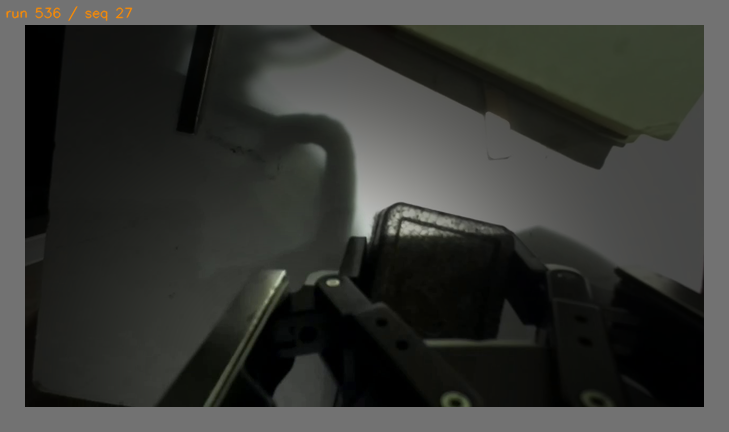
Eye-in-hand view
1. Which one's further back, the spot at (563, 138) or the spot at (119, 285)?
Probably the spot at (119, 285).
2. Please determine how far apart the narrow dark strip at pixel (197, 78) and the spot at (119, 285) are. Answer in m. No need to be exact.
I'd say 0.11 meters.
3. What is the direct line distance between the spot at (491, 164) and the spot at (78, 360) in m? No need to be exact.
About 0.22 meters apart.
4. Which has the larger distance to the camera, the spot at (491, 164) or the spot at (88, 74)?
The spot at (88, 74) is deeper.
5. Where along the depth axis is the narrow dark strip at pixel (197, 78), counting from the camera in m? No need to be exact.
Close to 0.19 meters.
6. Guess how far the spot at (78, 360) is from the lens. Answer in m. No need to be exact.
The camera is 0.19 meters from the spot at (78, 360).
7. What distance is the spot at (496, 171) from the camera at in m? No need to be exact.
It's roughly 0.17 meters from the lens.
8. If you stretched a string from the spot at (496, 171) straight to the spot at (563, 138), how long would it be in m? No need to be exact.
0.03 meters
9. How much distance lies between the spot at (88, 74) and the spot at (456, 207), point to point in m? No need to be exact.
About 0.19 meters, straight-line.
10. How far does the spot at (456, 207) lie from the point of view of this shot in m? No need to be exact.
I'd estimate 0.17 meters.
